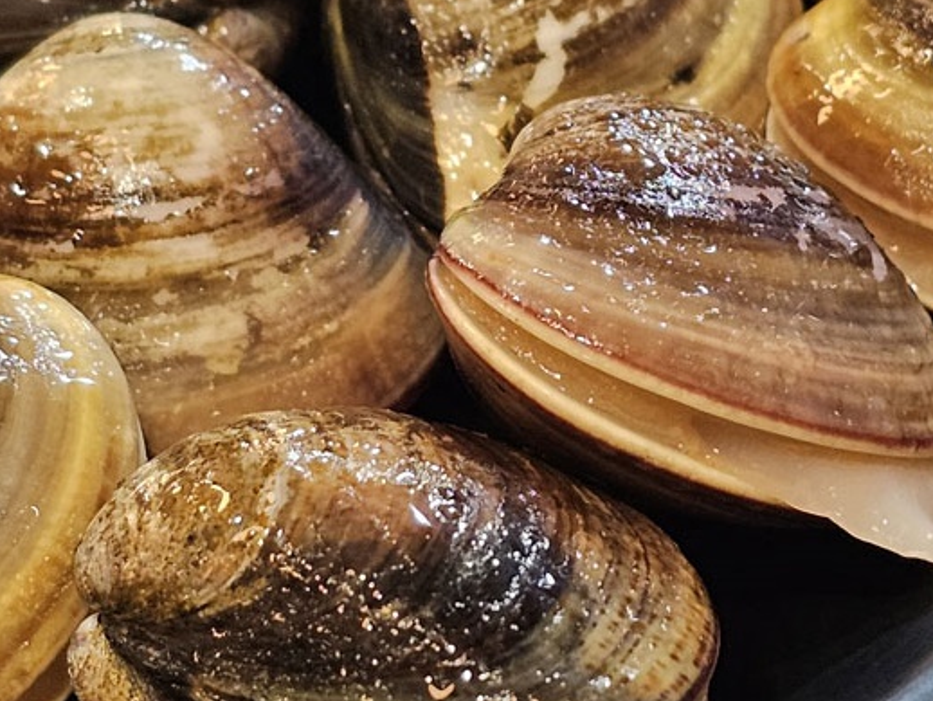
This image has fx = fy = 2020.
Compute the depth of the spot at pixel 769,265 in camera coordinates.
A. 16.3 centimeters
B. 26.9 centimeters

A. 16.3 centimeters

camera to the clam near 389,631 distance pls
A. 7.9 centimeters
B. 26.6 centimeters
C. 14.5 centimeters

C. 14.5 centimeters

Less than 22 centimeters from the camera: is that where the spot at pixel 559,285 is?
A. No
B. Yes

B. Yes

